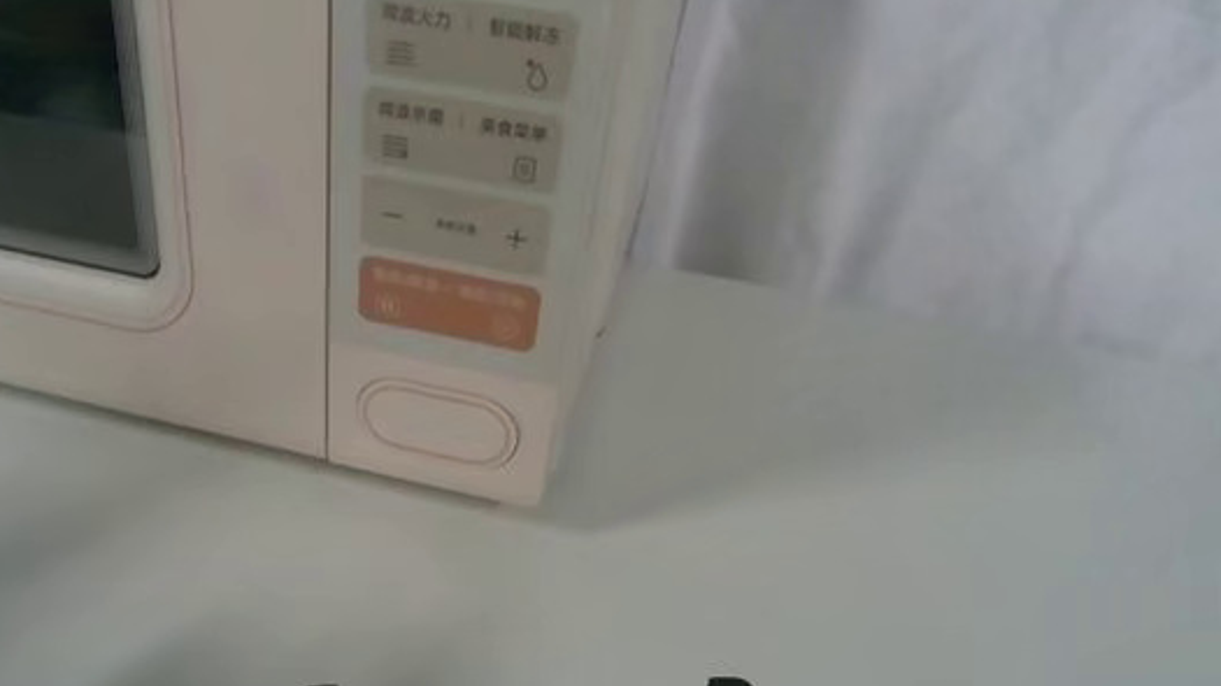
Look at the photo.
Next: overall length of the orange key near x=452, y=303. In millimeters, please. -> 59
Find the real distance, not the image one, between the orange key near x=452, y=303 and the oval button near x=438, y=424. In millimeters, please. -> 48
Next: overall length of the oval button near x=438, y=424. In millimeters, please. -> 58
